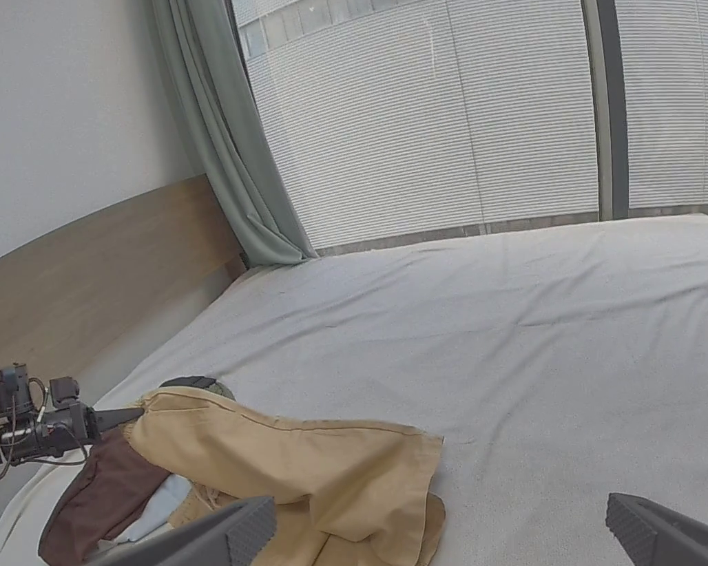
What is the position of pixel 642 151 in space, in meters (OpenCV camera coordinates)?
(1.010, -0.518, 0.992)

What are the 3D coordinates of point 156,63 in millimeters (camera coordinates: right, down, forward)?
(-896, -949, 1392)

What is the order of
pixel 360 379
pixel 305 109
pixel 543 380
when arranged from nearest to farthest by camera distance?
1. pixel 543 380
2. pixel 360 379
3. pixel 305 109

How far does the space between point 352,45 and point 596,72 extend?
927mm

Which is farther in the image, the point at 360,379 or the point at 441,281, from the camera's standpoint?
the point at 441,281

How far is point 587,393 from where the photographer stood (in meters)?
0.452

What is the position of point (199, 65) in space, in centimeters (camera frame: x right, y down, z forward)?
(-64.9, -86.4, 131.5)

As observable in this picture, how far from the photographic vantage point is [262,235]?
5.049 feet

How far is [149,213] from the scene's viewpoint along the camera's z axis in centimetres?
128.5

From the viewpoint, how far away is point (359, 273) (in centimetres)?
125.4

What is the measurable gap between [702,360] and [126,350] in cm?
155.2

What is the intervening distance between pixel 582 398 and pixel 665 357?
0.189m

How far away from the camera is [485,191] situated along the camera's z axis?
1364 millimetres

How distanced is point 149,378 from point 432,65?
4.646ft

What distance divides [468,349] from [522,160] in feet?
3.179

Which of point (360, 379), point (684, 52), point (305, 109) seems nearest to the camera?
point (360, 379)

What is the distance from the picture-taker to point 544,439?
40.9 centimetres

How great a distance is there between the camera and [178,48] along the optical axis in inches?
51.26

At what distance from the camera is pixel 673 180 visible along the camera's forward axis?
978 millimetres

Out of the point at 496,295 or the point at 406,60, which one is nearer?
the point at 496,295

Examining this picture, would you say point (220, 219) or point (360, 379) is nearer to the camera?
point (360, 379)

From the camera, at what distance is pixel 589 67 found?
3.395 feet

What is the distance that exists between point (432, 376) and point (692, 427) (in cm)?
43.5
